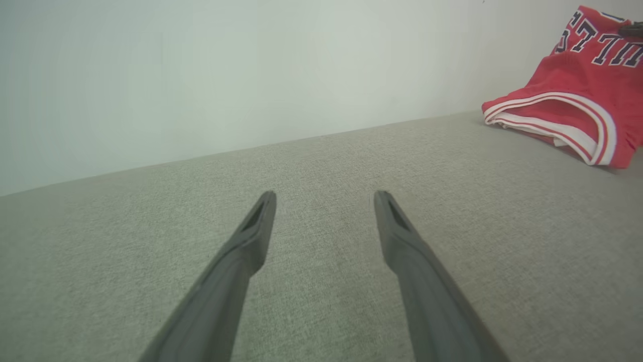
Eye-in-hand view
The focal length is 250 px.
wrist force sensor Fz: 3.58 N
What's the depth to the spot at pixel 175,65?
16.5 inches
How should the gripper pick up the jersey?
Pinch a fold and lift gently.
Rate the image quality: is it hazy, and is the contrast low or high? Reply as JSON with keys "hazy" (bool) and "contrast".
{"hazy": true, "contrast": "low"}
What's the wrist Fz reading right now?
3.58 N
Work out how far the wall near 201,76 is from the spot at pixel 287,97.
6.5 inches
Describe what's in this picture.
Two dark gripper fingers point out over a plain grey surface, with a red jersey with white trim at the upper right and a pale wall behind.
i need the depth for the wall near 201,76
17.4 inches
